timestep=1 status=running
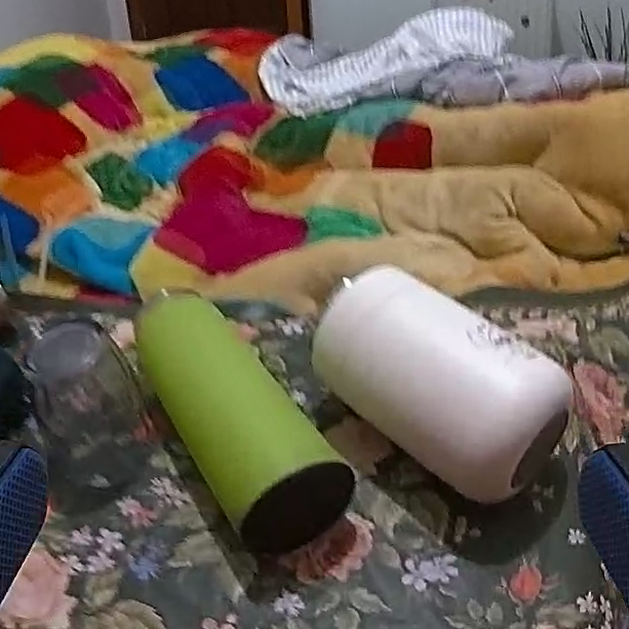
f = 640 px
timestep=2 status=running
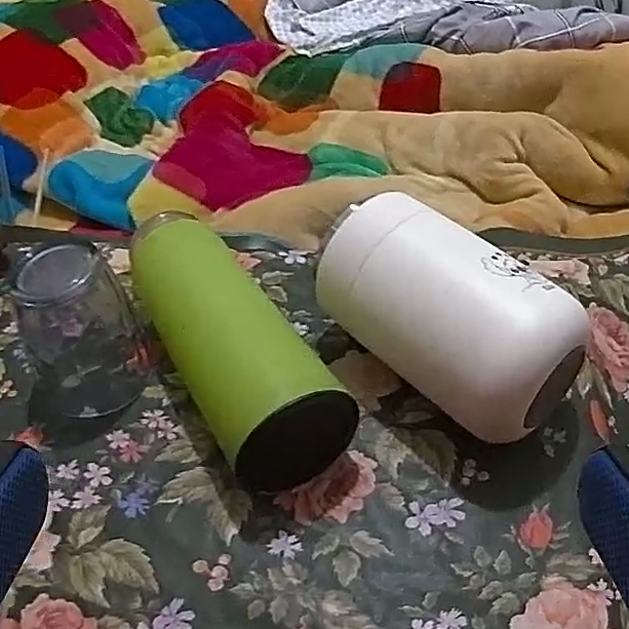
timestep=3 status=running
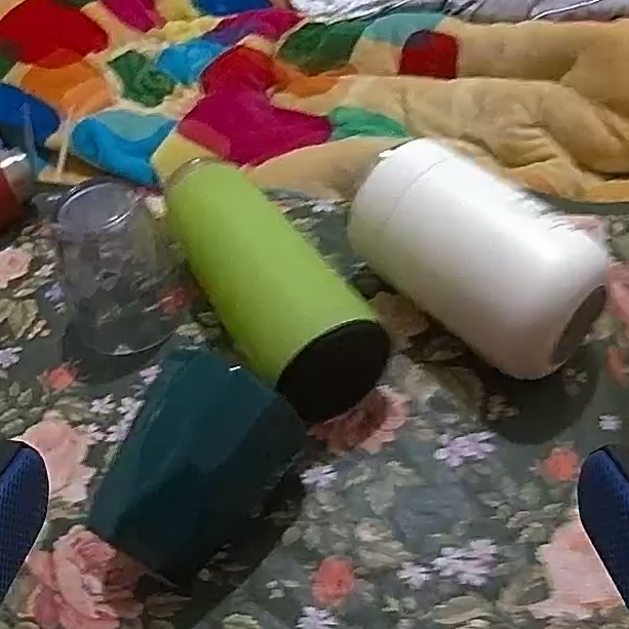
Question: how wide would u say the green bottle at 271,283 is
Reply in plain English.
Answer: Somewhere near 6.4 centimeters.

